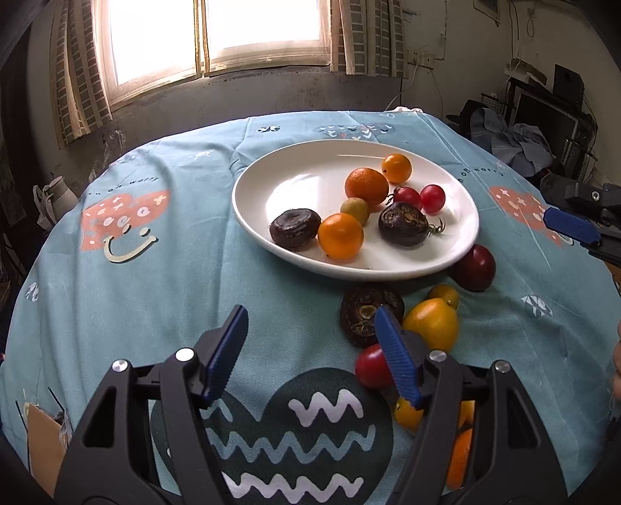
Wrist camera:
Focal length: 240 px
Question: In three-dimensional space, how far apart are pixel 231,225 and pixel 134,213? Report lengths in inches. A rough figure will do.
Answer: 6

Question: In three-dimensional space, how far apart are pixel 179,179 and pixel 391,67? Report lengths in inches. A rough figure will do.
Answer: 37

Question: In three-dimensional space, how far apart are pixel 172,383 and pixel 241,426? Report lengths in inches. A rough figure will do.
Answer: 3

